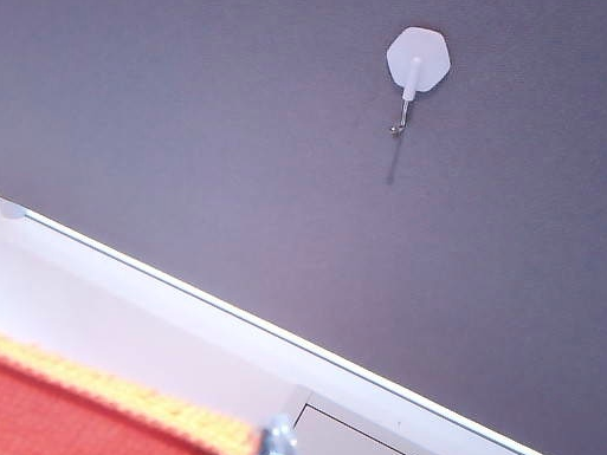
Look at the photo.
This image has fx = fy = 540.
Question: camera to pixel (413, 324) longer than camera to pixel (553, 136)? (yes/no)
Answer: yes

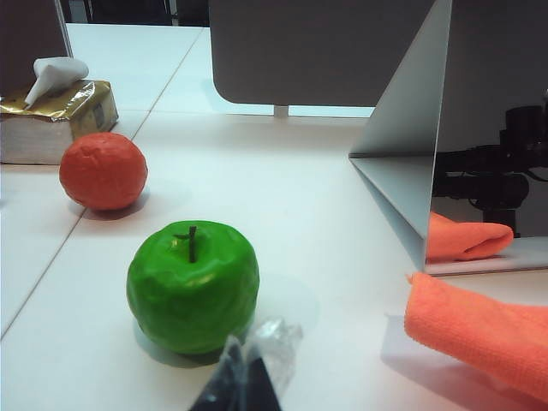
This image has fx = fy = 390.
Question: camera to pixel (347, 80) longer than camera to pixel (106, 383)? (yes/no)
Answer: yes

